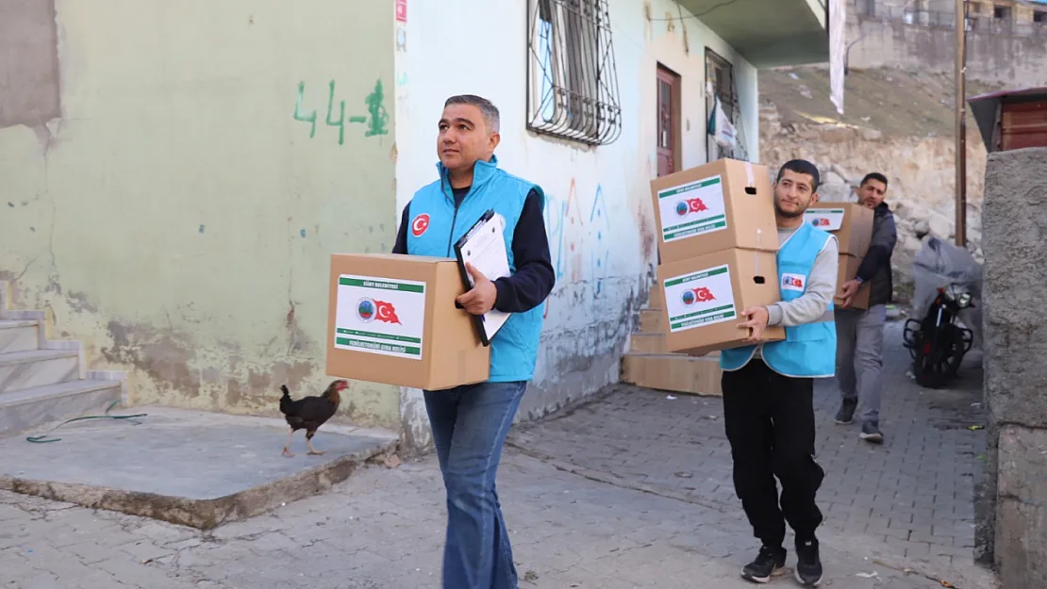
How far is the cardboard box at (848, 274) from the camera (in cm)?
666.8
